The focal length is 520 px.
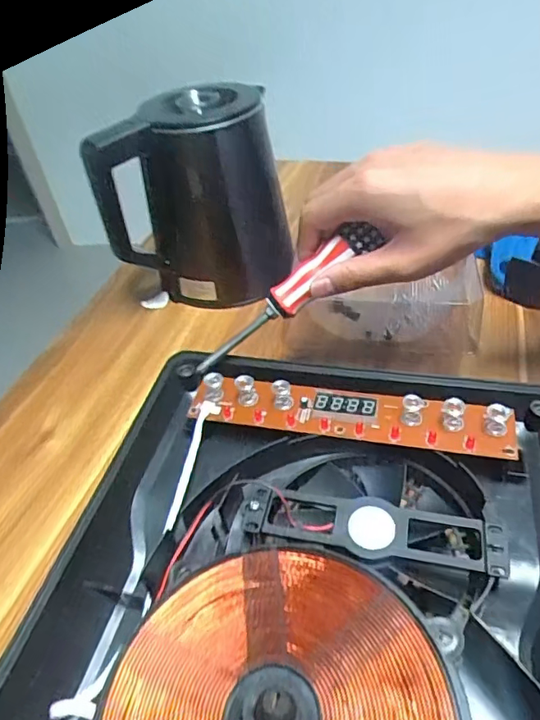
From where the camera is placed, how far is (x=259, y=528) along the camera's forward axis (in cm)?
29.7

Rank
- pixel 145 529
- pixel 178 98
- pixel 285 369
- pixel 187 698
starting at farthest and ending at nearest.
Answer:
1. pixel 178 98
2. pixel 285 369
3. pixel 145 529
4. pixel 187 698

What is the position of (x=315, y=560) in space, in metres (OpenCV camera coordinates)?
(0.024, 0.105, 0.275)

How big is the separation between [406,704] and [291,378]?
207 millimetres

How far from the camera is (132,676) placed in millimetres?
246

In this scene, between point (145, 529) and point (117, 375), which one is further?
point (117, 375)

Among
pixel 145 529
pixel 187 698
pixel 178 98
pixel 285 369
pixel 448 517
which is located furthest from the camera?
pixel 178 98

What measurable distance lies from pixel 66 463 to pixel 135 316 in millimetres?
178

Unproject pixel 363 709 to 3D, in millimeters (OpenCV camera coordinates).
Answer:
(40, 150, 224)

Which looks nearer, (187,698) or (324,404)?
(187,698)

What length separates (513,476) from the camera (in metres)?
0.324

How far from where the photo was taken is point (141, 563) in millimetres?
316

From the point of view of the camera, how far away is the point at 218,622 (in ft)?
0.850

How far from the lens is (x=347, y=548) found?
28.3 centimetres

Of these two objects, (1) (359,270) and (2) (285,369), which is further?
(2) (285,369)

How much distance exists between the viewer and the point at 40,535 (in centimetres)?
36.0

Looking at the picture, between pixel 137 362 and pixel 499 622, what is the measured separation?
1.140ft

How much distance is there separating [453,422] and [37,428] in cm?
32.7

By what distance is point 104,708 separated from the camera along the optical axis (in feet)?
0.789

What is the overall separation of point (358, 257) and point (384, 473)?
0.142 metres

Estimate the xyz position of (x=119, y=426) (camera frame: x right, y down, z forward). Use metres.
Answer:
(-0.122, 0.054, 0.424)

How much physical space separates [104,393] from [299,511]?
0.233 meters

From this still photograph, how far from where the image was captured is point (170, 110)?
1.524 feet
